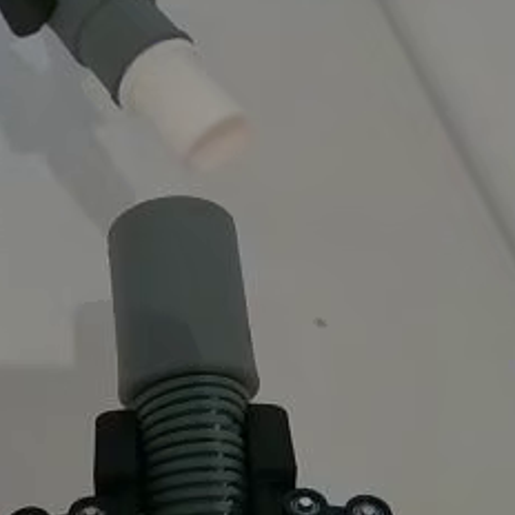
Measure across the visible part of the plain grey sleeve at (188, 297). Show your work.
Physical size ≈ 2.6 cm
Edges: (114, 304), (243, 292)
Apparent size = sqrt((243 - 114)^2 + (304 - 292)^2) = 130 px
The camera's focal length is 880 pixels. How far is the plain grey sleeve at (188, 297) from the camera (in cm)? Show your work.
Depth = focal length * physical size / apparent size = 880 * 2.6 / 130 = 17.6 cm
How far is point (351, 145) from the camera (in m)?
0.44
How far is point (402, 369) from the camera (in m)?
0.38
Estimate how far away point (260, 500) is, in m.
0.15
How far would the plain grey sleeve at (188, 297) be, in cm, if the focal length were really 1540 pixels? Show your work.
Depth = focal length * physical size / apparent size = 1540 * 2.6 / 130 = 30.8 cm
